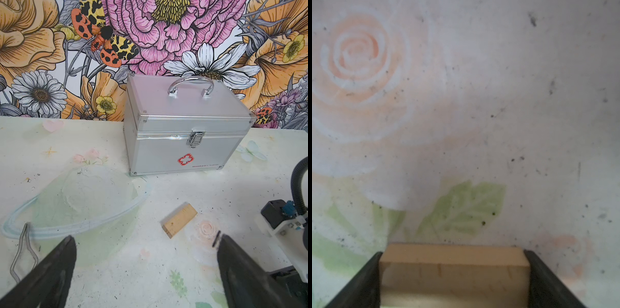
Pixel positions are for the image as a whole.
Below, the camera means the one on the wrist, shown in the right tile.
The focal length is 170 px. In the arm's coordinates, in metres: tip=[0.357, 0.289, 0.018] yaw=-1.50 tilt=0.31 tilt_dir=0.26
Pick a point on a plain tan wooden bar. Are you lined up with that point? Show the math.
Plain tan wooden bar: pixel (452, 269)
Spot straight below the gripper: (452, 262)
Offset right in the image ≈ 0.001 m
Offset up in the image ≈ 0.004 m
Image right, in the arm's axes = (cos(yaw), sin(yaw)) = (cos(-1.50), sin(-1.50)) = (0.071, -0.997)
Image up, in the arm's axes = (-sin(yaw), cos(yaw)) = (0.997, 0.071)
Move = offset right * image right + offset up * image up = 0.001 * (0.071, -0.997) + 0.004 * (0.997, 0.071) = (0.004, -0.001) m
Target = tip + move = (0.357, 0.289) + (0.004, -0.001) = (0.361, 0.288) m
Distance to move = sqrt(0.004^2 + (-0.001)^2) = 0.004 m
Lined up (within 0.02 m)? 0.004 < 0.02, so yes
